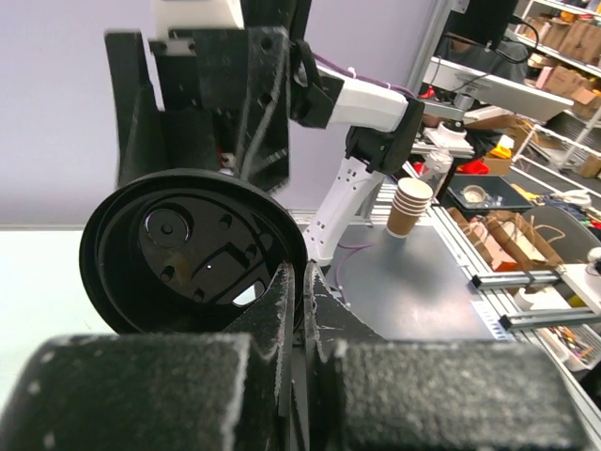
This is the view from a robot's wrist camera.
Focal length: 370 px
Question: Estimate the camera's range to the round black lid seen at <189, 248>. Report lengths in cm. Just the number.
Answer: 16.3

Question: Compute the depth difference, pixel <554, 73> minus pixel <413, 87>. Report lengths in cm. Just the number.
Answer: 274.2

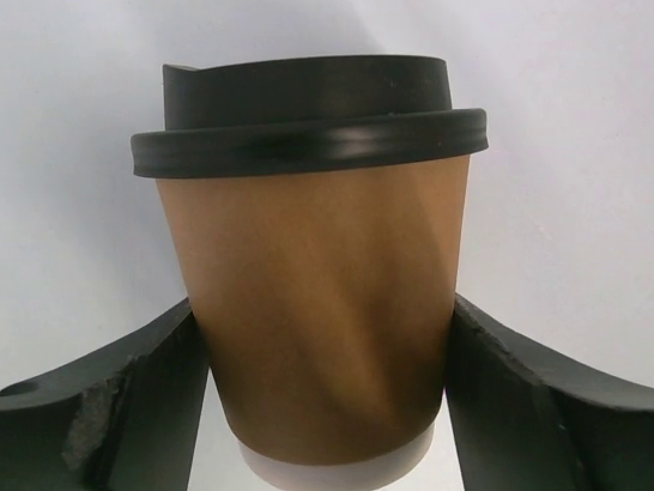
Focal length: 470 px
Question: Estimate the camera's range to the takeout coffee seen at <316, 302>. Report lengths in cm. Just the number.
Answer: 9.5

Question: Compute the depth difference, pixel <244, 486> minus pixel <428, 161>. Report lengths in cm. Just the number.
Answer: 8.9

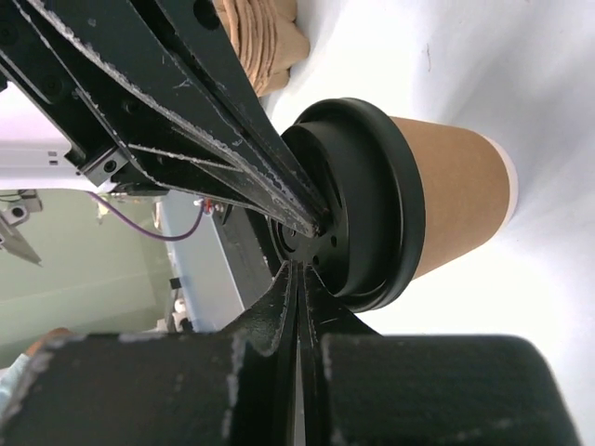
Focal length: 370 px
Question: Estimate the camera's range to the lid seen at <372, 204>. Report lengths in cm. Just the number.
Answer: 11.9

Question: Compute the depth difference, pixel <559, 105> minus pixel <278, 140>. Report lengths in cm. Just the number.
Answer: 2.7

